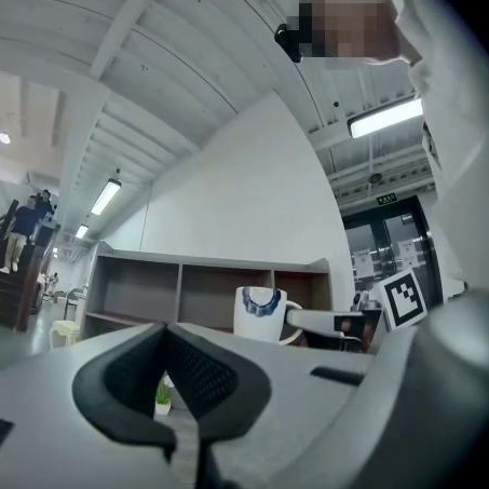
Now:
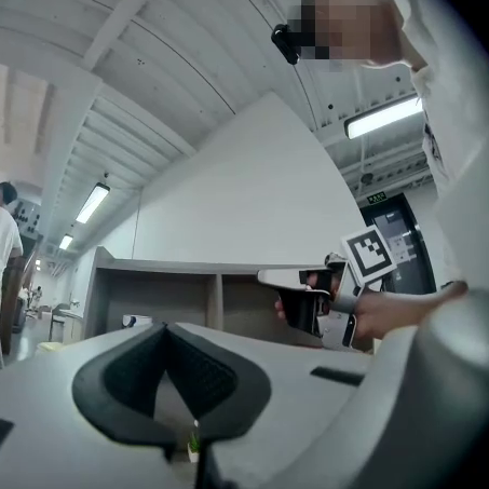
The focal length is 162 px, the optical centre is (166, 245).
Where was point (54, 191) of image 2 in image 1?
[70, 185]
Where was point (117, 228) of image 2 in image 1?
[128, 220]
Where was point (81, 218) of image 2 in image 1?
[96, 210]
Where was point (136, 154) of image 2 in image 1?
[145, 152]
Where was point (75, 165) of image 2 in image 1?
[89, 162]
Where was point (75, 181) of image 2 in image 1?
[89, 176]
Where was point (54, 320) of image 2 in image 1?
[69, 303]
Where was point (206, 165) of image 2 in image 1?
[208, 164]
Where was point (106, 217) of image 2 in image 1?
[119, 209]
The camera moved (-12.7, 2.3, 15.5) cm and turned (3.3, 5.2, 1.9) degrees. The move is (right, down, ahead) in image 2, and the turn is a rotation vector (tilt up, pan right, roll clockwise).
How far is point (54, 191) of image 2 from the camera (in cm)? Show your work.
Same point in image 1: (70, 185)
Lens distortion: too large to triangulate
Estimated depth ≈ 228.9 cm
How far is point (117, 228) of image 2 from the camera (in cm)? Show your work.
Same point in image 1: (128, 220)
Lens distortion: small
With the camera's turn undone = (128, 220) rotated by (-3.3, -5.2, -1.9) degrees = (112, 230)
Parallax in x = 112 − 117 = -5 px, too small to triangulate
Estimated depth ≈ 269.4 cm
